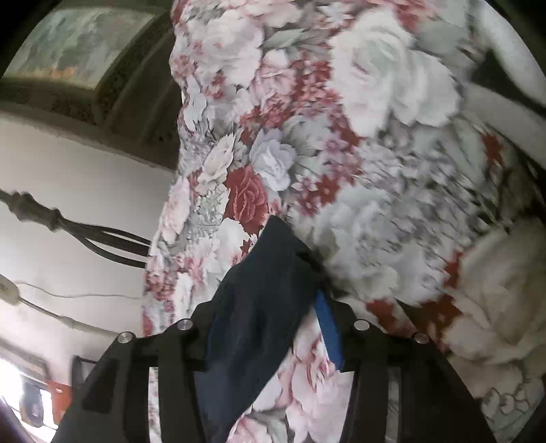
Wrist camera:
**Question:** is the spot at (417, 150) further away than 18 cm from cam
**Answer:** No

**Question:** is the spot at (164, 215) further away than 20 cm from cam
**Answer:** Yes

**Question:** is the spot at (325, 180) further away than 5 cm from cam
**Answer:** Yes

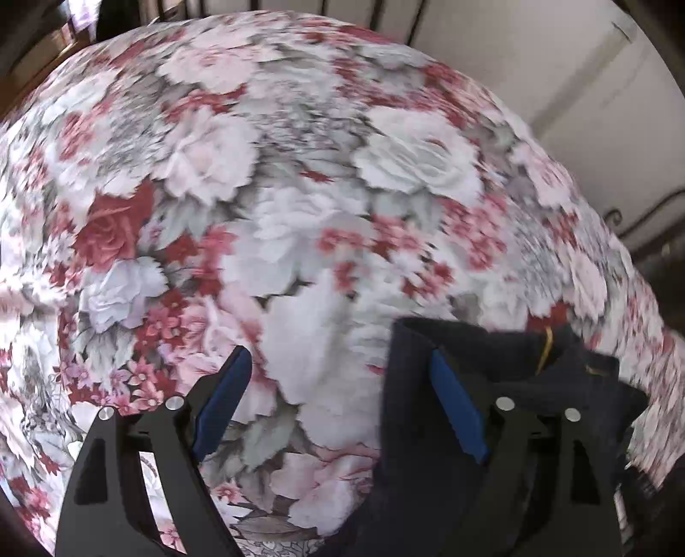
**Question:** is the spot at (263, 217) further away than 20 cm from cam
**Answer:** No

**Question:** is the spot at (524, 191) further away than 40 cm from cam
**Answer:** No

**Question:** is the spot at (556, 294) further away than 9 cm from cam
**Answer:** Yes

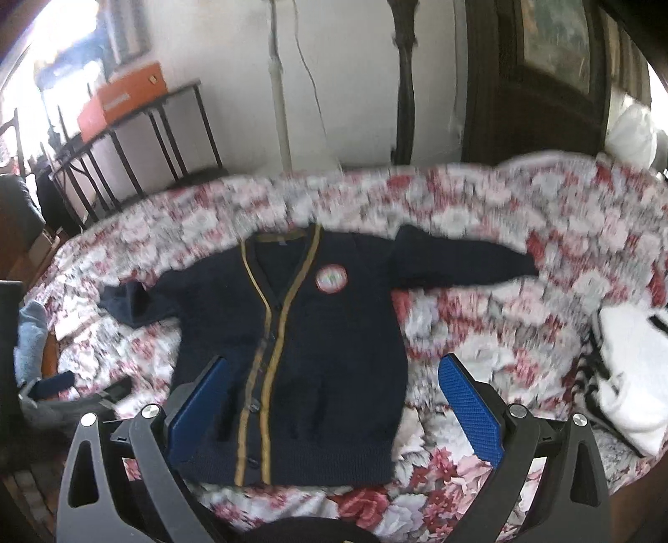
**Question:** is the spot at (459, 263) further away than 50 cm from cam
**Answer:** No

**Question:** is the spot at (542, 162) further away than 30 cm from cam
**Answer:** Yes

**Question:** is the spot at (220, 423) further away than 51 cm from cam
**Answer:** No

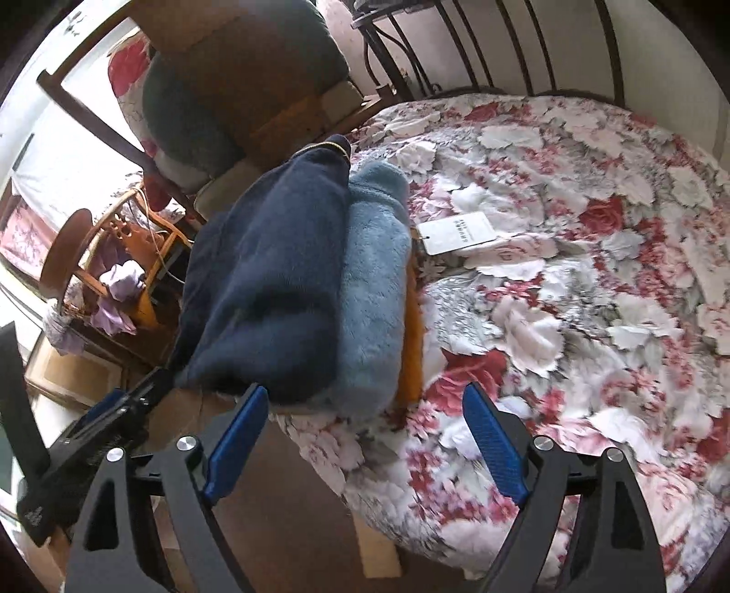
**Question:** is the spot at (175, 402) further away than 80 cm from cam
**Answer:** Yes

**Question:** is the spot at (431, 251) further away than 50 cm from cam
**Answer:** No

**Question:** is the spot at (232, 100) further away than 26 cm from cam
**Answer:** Yes

